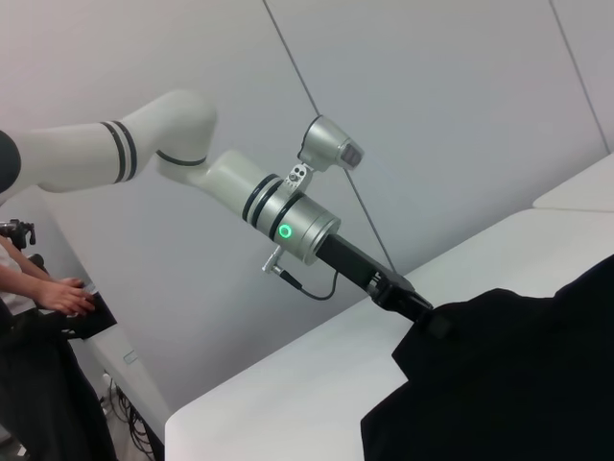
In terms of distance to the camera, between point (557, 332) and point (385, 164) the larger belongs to point (385, 164).
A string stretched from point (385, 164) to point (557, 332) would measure 443 mm.
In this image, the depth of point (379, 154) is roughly 883 mm.
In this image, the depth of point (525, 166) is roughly 927 mm.
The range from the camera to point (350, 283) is 899 mm.
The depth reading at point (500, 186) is 925 mm.
